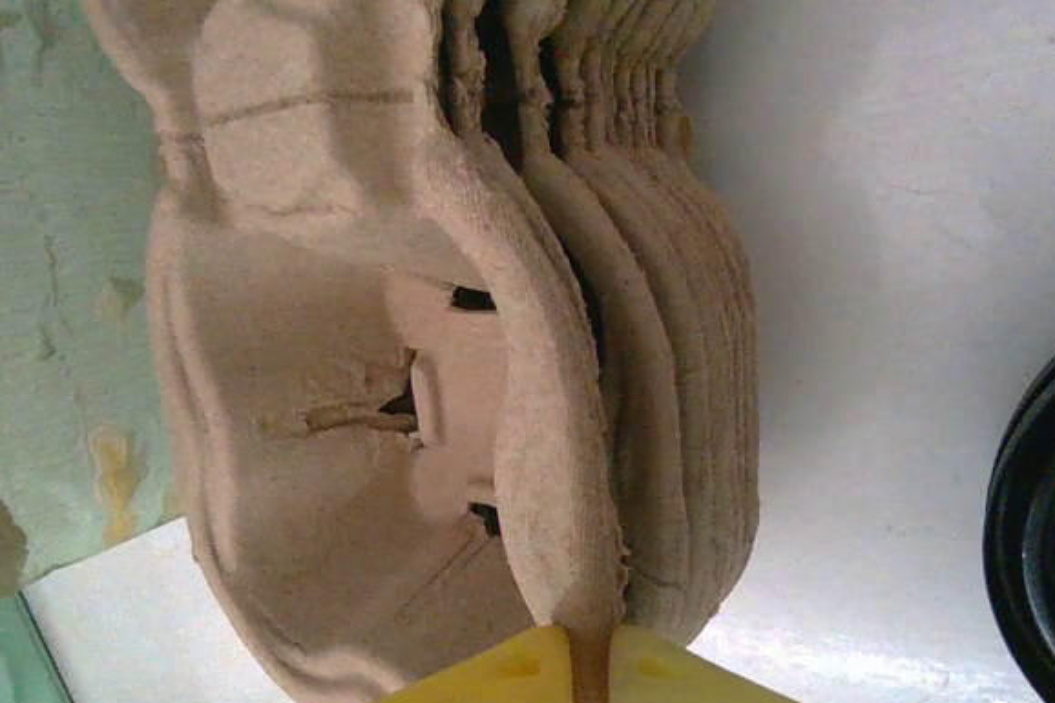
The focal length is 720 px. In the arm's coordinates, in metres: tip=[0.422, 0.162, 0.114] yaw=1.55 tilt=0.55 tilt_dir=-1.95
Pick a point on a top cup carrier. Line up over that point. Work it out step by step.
Top cup carrier: at (365, 336)
Spot straight below the gripper: (641, 611)
Error right in the picture ≈ -0.077 m
Error up in the picture ≈ 0.030 m
Picture right, in the arm's axes = (cos(yaw), sin(yaw)) = (cos(1.55), sin(1.55)) = (0.021, 1.000)
Picture up, in the arm's axes = (-sin(yaw), cos(yaw)) = (-1.000, 0.021)
Move = error right * picture right + error up * picture up = -0.077 * (0.021, 1.000) + 0.030 * (-1.000, 0.021) = (-0.032, -0.076) m
Target = tip + move = (0.422, 0.162) + (-0.032, -0.076) = (0.390, 0.086) m
Distance to move = sqrt((-0.032)^2 + (-0.076)^2) = 0.082 m
Lined up before moving (within 0.02 m)? 0.082 >= 0.02, so no
